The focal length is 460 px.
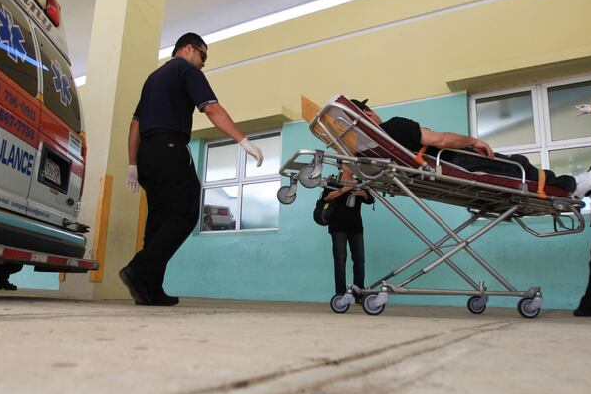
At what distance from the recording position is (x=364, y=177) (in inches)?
109

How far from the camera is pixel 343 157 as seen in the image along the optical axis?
255 cm

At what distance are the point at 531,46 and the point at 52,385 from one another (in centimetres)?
585

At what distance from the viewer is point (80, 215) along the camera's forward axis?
3.99m

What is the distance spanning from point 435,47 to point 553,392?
5.71m

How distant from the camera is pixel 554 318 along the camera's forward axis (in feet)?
9.46

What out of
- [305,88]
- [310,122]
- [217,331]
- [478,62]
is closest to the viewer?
[217,331]

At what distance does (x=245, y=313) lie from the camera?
2128mm

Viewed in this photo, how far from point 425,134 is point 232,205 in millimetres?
4435

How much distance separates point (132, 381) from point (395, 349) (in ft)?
1.94

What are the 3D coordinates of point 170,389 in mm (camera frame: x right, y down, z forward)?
(-148, 229, 543)

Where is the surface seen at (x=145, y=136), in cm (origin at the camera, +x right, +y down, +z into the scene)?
(-90, -36, 275)

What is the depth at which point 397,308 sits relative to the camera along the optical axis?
3847mm

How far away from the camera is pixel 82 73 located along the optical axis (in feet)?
34.5

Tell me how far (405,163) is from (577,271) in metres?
2.94

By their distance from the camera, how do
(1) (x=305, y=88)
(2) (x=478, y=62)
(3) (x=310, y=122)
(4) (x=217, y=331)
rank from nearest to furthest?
(4) (x=217, y=331) → (3) (x=310, y=122) → (2) (x=478, y=62) → (1) (x=305, y=88)

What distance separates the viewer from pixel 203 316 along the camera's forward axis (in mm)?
1801

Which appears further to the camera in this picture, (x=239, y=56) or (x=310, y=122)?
(x=239, y=56)

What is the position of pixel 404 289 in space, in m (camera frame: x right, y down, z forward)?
(0.59, 0.51, 2.50)

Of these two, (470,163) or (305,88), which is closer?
(470,163)

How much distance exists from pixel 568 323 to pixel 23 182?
9.84ft

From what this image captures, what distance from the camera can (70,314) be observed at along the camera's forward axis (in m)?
1.71
